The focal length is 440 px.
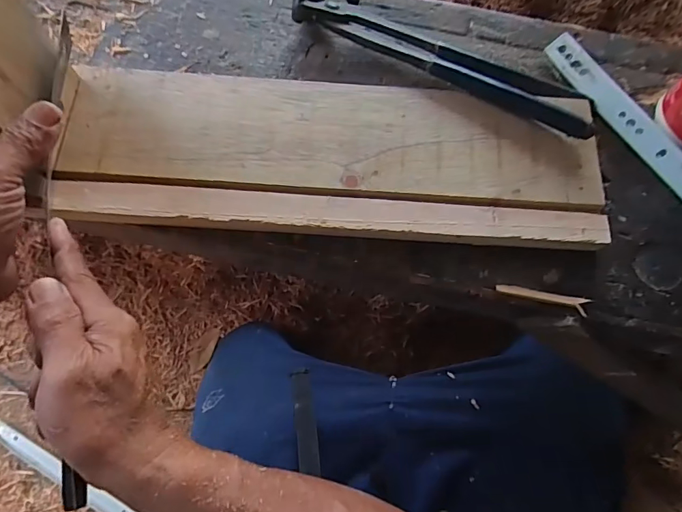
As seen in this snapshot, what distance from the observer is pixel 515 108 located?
331mm

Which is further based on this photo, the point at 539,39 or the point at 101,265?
the point at 101,265

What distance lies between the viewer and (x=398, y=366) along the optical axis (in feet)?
2.341

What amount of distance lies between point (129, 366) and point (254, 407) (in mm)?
323

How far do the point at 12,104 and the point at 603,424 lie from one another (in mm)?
553

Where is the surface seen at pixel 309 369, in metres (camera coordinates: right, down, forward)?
(-0.041, 0.146, 0.567)

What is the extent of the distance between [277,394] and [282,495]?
0.991 feet

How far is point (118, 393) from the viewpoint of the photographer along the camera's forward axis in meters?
0.231

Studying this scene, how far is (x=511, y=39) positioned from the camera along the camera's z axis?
0.380 metres

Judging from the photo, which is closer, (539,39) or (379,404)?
(539,39)

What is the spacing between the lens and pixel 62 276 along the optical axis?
0.260 metres

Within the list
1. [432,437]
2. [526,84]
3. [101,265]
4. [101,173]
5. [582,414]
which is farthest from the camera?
[101,265]

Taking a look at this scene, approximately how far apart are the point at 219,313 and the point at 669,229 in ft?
2.036

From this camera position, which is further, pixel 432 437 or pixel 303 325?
pixel 303 325

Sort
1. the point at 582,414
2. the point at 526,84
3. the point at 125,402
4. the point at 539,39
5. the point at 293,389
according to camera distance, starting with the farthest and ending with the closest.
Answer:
the point at 293,389
the point at 582,414
the point at 539,39
the point at 526,84
the point at 125,402

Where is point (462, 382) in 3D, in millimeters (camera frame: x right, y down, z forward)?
(142, 148, 515)

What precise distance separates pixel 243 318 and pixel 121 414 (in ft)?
1.654

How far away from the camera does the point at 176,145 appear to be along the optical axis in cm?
30.9

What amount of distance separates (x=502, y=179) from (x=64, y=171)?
11.89 inches

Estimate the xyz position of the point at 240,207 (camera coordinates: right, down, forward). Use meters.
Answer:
(-0.068, -0.033, 0.297)

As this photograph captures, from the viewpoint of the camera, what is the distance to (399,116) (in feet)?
1.071

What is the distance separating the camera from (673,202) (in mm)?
338

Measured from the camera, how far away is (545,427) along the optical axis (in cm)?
44.0
